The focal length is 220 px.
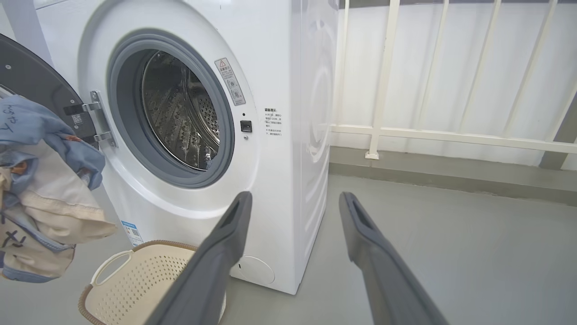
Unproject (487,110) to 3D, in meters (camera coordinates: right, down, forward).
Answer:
(0.884, -0.215, 0.945)

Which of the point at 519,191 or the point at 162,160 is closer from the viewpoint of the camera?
the point at 162,160

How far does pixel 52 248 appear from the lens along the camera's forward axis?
248 millimetres

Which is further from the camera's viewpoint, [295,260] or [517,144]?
[517,144]

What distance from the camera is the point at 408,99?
1032 mm

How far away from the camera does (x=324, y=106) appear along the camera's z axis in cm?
53.4

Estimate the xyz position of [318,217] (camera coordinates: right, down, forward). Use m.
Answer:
(0.097, 0.182, 0.701)

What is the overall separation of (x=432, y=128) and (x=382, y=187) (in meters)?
0.38

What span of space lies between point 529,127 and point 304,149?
3.754 ft

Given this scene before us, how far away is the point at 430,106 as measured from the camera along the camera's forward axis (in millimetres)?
1014

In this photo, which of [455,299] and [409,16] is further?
[409,16]

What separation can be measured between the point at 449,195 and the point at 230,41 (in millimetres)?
1074

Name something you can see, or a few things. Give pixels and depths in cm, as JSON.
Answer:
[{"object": "basket", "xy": [148, 279], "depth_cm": 57.3}, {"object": "white railing", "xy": [383, 130], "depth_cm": 106.9}]

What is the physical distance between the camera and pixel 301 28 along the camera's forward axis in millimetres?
332

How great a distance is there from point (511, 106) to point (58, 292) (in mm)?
1748

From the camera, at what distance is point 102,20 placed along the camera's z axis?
397 mm

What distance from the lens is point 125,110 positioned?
50.2cm

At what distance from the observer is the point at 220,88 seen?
0.39 meters
